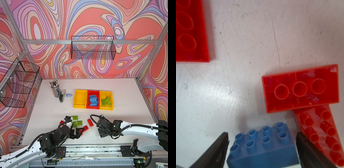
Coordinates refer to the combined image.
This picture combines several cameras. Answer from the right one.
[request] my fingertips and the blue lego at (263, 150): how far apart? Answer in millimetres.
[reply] Approximately 12 millimetres
